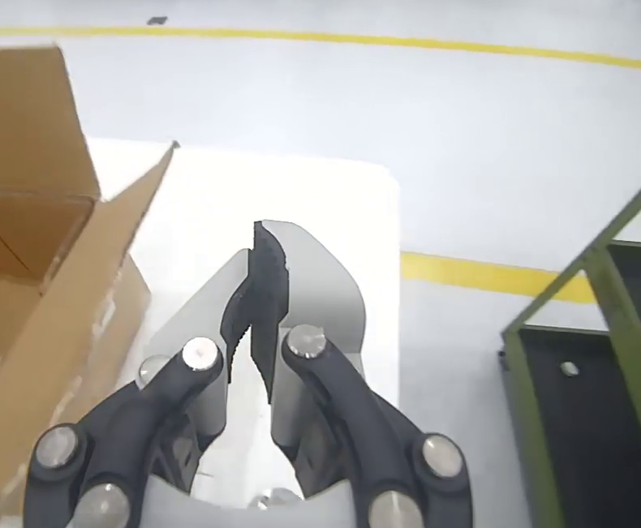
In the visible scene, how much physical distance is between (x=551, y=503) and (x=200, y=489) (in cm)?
76.6

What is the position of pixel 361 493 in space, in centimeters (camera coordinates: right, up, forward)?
(0.6, -3.8, 6.6)

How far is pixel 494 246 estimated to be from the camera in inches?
53.76

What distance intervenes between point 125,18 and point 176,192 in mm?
2409

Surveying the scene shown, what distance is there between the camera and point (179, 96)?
68.46 inches

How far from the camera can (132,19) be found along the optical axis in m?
2.190

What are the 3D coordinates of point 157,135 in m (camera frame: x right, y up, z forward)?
(-0.703, 0.551, 1.575)

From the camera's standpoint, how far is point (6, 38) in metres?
2.011

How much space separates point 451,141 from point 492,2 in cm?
154.7

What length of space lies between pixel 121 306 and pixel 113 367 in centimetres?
6.4

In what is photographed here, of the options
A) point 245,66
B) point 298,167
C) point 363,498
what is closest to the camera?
point 363,498

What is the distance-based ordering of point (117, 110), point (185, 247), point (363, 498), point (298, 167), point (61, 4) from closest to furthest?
1. point (363, 498)
2. point (185, 247)
3. point (298, 167)
4. point (117, 110)
5. point (61, 4)

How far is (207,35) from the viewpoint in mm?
2096

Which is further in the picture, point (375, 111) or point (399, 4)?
point (399, 4)

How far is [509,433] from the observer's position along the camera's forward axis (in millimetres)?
999

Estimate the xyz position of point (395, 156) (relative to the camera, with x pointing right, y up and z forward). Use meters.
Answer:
(0.289, 0.427, 1.600)

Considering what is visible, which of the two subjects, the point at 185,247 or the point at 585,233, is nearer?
the point at 185,247

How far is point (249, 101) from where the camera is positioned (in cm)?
174.5

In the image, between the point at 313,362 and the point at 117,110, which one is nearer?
the point at 313,362

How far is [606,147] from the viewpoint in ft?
5.704

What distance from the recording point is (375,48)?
209.4cm

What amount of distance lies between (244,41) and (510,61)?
1.419 meters

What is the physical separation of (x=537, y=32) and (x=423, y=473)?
290.9 centimetres
